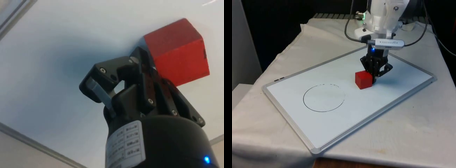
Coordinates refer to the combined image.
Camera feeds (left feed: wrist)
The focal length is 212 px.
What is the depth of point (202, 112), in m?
0.35
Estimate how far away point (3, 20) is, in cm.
22.4
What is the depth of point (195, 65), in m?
0.21
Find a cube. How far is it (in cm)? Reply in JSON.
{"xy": [176, 52], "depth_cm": 20.1}
